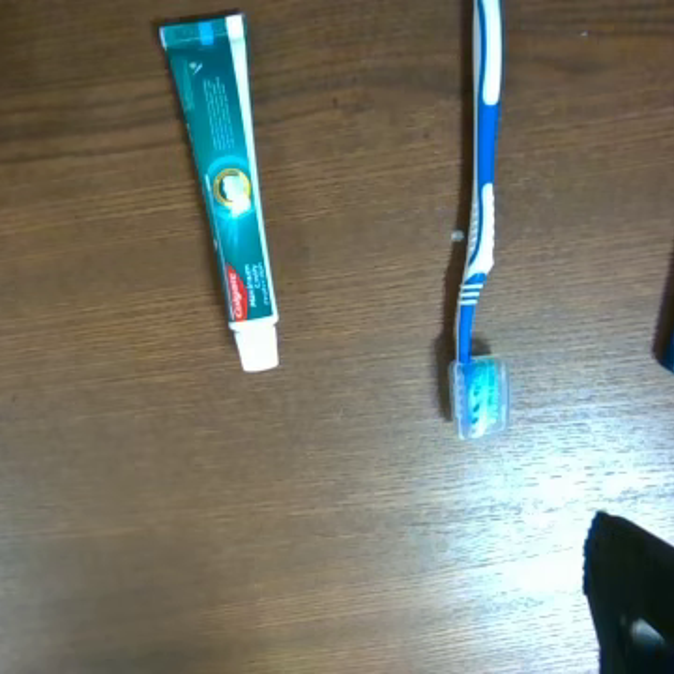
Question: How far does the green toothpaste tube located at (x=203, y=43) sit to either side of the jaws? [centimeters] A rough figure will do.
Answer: 2 cm to the left

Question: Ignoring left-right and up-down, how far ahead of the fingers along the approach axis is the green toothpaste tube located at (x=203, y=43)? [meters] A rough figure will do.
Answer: 0.20 m

